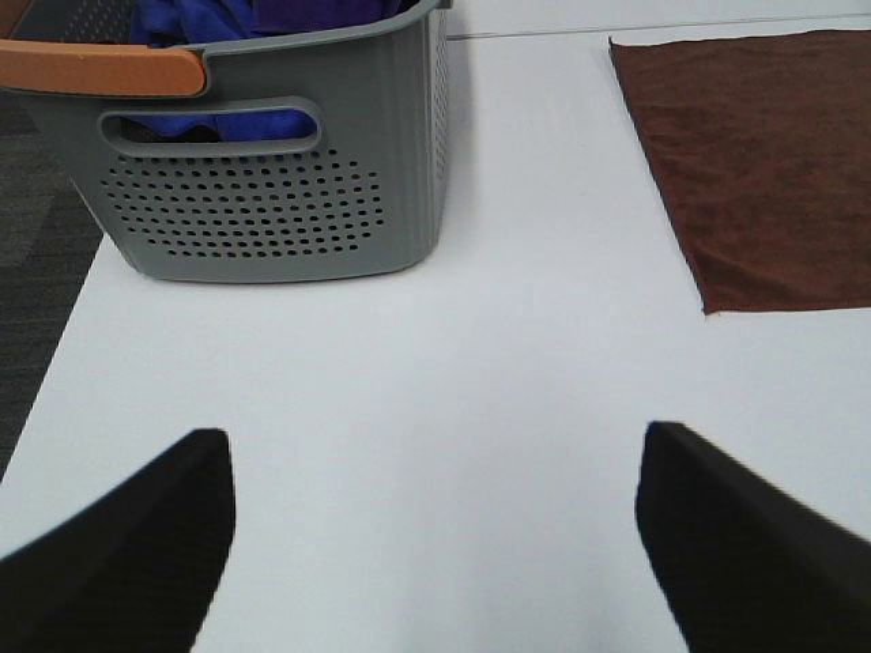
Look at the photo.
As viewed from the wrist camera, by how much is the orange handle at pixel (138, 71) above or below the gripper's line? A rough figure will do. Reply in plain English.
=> Offset is 6 centimetres up.
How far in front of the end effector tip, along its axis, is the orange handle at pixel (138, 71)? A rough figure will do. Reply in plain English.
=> 25 centimetres along the approach axis.
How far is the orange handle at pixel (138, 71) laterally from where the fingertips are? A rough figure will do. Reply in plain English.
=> Roughly 14 centimetres left.
